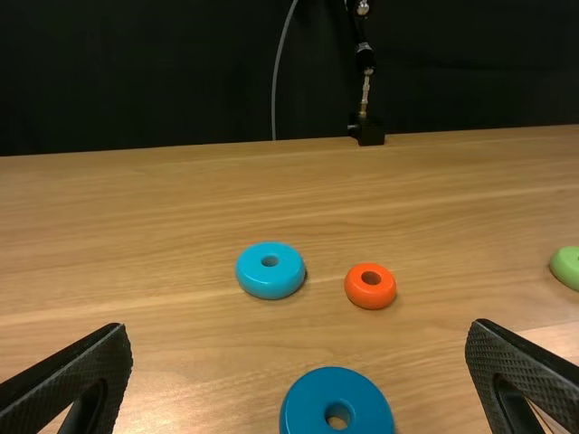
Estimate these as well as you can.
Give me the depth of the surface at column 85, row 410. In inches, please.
2.6 in or so.

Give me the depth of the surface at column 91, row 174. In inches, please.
19.4 in or so.

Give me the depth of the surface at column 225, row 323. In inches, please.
11.0 in or so.

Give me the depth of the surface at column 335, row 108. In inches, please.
27.4 in or so.

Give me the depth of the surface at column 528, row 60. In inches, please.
29.0 in or so.

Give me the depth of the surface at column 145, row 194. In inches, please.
17.6 in or so.

